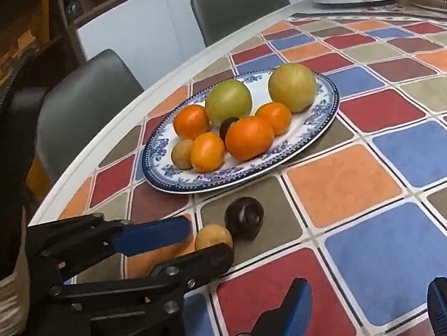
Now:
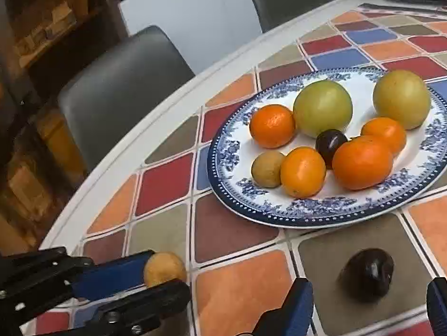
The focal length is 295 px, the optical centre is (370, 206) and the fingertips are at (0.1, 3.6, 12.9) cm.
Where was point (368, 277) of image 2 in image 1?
[238, 220]
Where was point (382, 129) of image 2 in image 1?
[269, 111]
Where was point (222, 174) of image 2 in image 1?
[152, 164]
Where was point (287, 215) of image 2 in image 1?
[192, 184]
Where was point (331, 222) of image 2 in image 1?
[221, 184]
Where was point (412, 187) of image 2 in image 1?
[288, 152]
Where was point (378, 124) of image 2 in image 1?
[267, 108]
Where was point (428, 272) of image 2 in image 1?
[295, 217]
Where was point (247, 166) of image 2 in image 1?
[169, 154]
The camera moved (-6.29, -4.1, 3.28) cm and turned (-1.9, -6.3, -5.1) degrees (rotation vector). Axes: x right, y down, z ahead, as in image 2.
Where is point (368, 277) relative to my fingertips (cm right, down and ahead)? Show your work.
In image 1: (238, 220)
Lens distortion: too large to triangulate
Depth ≈ 14.6 cm
Right of the camera = (x − centre x) × depth ÷ focal length = (368 − 370) × 14.6 ÷ 295 = -0.1 cm
Down from the camera = (y − centre y) × depth ÷ focal length = (277 − 206) × 14.6 ÷ 295 = 3.5 cm
From the fingertips = (right, down, depth) − fingertips = (-0.1, 3.5, 14.6) − (0.1, 3.6, 12.9) = (-0.2, -0.1, 1.7) cm
Between the fingers? no
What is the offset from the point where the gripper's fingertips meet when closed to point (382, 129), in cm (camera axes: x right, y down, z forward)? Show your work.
In image 1: (269, 111)
Lens distortion: too large to triangulate
Depth ≈ 21.0 cm
Right of the camera = (x − centre x) × depth ÷ focal length = (382 − 370) × 21.0 ÷ 295 = 0.9 cm
Down from the camera = (y − centre y) × depth ÷ focal length = (129 − 206) × 21.0 ÷ 295 = -5.5 cm
From the fingertips = (right, down, depth) − fingertips = (0.9, -5.5, 21.0) − (0.1, 3.6, 12.9) = (0.8, -9.1, 8.1) cm
Between the fingers? no
